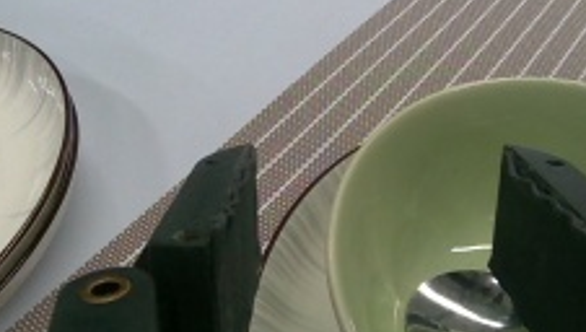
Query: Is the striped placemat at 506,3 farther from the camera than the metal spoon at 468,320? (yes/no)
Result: yes
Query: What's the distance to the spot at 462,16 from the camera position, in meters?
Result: roughly 0.310 m
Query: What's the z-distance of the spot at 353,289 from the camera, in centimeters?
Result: roughly 14.2 cm
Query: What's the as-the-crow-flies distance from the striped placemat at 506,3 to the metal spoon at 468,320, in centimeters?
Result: roughly 21.9 cm
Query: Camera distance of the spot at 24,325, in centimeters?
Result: roughly 20.5 cm
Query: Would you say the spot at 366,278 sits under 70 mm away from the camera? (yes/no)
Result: no
